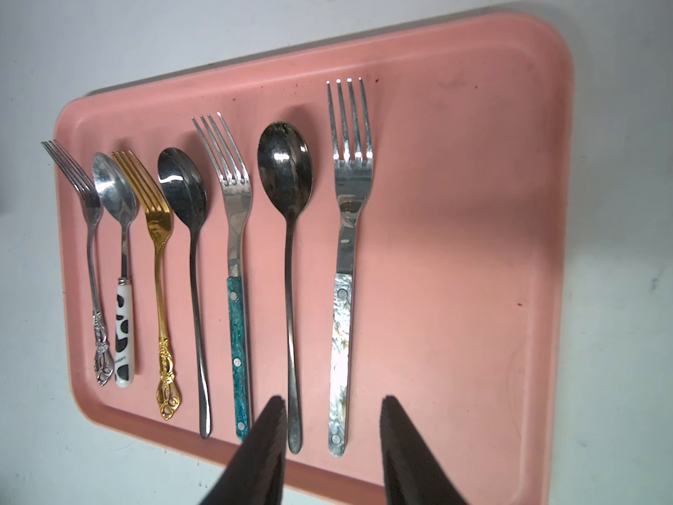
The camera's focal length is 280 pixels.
Q1. After spinning the image a half circle, would the silver fork located at (x=71, y=169) lie left or right of centre?
1) right
2) left
A1. 1

Q2. Was the camera aimed too far left to have the silver fork located at (x=71, y=169) centred?
1) yes
2) no
A2. 2

Q3. If the gripper is at the image centre, which way, left or right, must it move in the image to reach the pink tray located at (x=469, y=83)?
1) right
2) left
A3. 1

